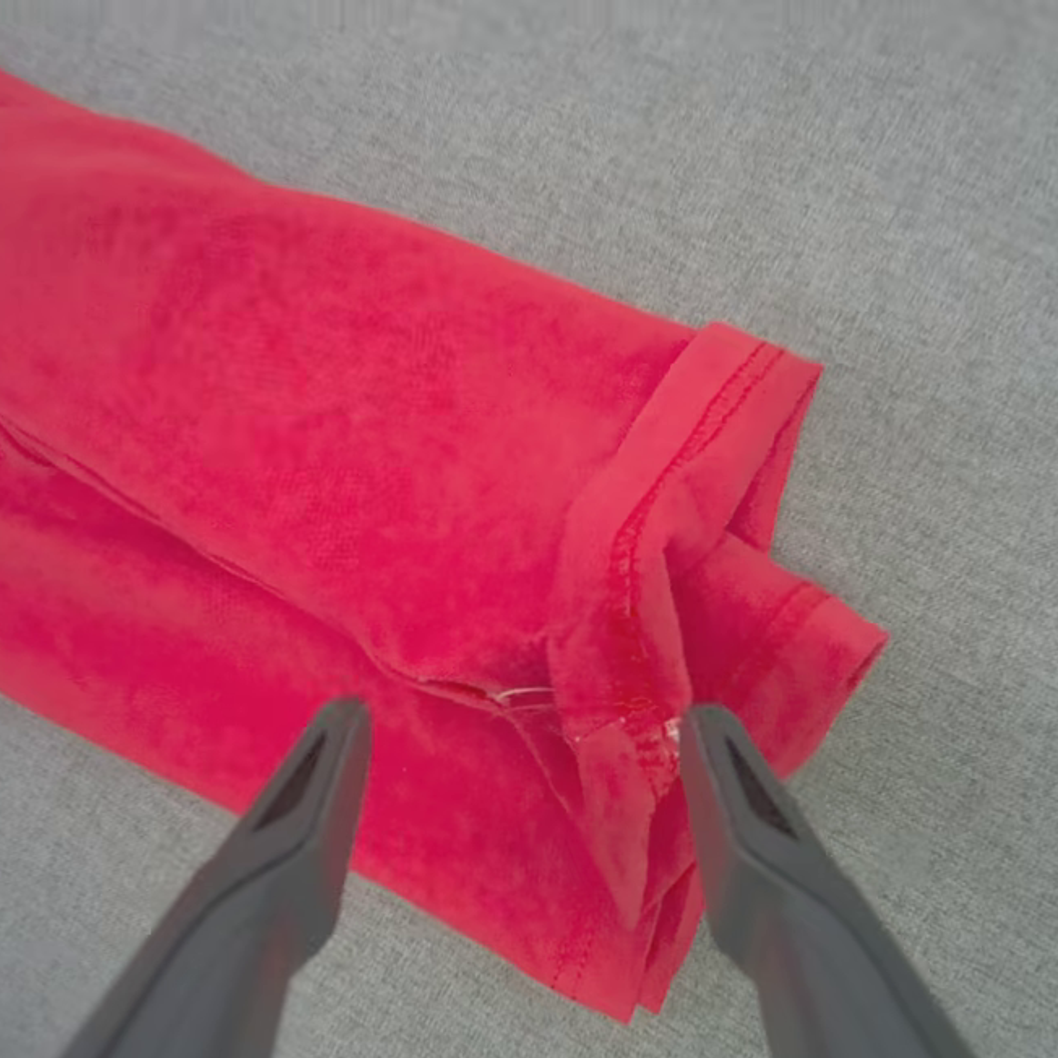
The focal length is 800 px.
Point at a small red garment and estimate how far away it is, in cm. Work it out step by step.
Position in the image: (279, 464)
Edges: (4, 691), (275, 187)
Apparent size = √((275 − 4)² + (691 − 187)²) = 572 px
Real size ≈ 13.8 cm
Distance = focal length × real size ÷ apparent size = 800 × 13.8 ÷ 572 = 19.3 cm
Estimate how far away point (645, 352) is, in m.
0.17
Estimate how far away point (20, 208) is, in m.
0.18
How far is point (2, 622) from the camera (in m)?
0.19
